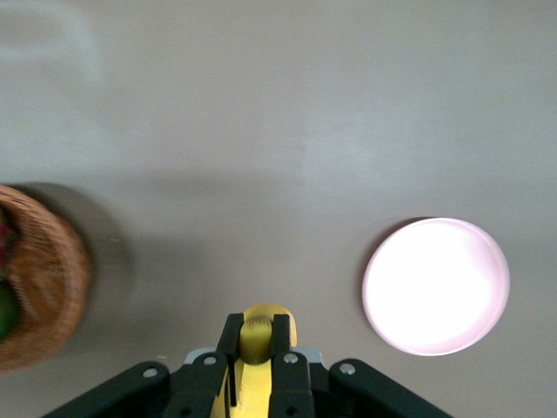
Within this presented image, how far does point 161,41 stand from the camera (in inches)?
17.25

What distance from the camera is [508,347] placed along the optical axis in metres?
0.49

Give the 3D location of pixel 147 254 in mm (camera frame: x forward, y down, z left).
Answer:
(469, 62, 186)

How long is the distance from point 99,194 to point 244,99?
0.24 meters

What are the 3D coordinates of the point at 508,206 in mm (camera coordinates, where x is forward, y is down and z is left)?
(469, -5, -320)

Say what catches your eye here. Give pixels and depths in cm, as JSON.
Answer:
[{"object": "banana", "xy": [259, 335], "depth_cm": 15.5}, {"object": "pink plate", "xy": [434, 286], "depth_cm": 47.0}]

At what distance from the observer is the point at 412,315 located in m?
0.47

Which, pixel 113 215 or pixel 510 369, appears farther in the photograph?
pixel 510 369

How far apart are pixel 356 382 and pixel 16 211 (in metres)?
0.48

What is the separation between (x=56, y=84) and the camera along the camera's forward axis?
442 millimetres

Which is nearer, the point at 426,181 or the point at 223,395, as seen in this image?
the point at 223,395

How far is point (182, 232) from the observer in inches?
18.37

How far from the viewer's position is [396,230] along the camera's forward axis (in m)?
0.47

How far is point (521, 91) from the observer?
45.2 centimetres

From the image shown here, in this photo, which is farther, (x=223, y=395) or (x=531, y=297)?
(x=531, y=297)

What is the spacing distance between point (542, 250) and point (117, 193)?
23.74 inches

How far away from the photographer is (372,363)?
49.1cm

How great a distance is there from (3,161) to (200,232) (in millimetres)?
282
